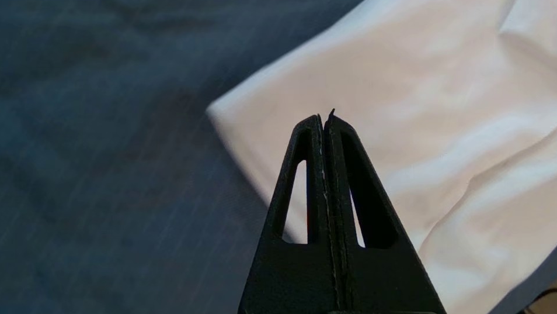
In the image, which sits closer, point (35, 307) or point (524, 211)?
point (35, 307)

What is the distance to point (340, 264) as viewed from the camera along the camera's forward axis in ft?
0.256

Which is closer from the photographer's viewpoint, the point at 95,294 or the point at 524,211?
the point at 95,294

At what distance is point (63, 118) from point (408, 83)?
15.2 cm

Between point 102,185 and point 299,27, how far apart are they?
0.111 metres

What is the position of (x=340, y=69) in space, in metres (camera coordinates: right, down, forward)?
(0.027, -0.039, 0.166)

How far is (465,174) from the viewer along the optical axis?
0.183 meters

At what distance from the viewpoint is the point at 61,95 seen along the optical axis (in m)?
0.154

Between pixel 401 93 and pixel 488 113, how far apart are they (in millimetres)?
49

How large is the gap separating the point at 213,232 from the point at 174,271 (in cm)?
2.3

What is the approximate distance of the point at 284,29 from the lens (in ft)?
0.577

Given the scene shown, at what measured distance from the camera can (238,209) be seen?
0.177m

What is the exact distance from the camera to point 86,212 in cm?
15.5

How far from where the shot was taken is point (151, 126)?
163 mm

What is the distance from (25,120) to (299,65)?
111mm

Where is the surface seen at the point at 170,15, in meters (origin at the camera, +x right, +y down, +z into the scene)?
(-0.047, -0.062, 0.166)

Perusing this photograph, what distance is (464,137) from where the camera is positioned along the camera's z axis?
18.5 centimetres

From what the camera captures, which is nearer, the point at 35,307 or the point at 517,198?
the point at 35,307

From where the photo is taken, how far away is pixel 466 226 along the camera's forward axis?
18.7 centimetres

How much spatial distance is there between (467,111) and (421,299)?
14.2 centimetres

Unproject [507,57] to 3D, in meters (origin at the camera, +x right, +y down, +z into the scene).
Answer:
(0.118, -0.051, 0.188)
